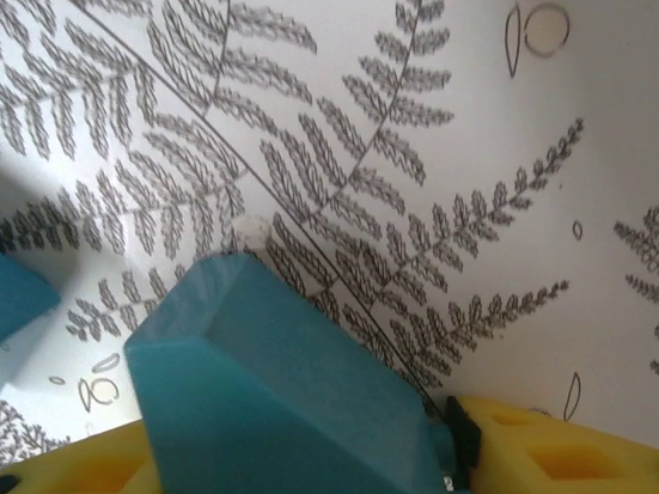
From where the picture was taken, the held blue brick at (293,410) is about 2.4 inches away.
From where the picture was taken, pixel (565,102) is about 2.9 inches away.
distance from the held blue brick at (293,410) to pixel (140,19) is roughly 2.5 inches
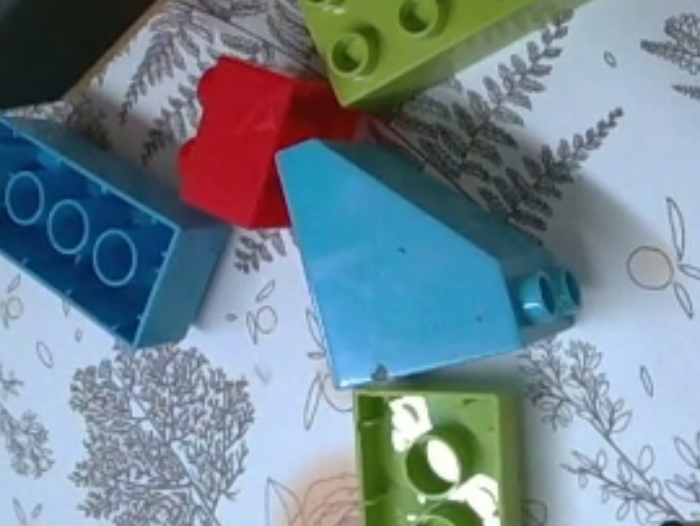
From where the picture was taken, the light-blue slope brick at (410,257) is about 7.3 inches away.
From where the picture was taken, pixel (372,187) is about 7.4 inches away.
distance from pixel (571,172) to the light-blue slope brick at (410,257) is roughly 1.6 inches
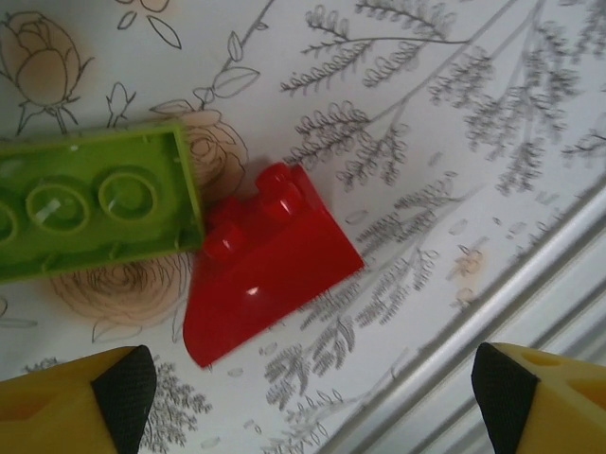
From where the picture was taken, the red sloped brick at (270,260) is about 3.2 inches away.
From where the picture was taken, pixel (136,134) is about 3.1 inches away.
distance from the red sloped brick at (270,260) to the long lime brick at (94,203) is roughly 1.8 inches
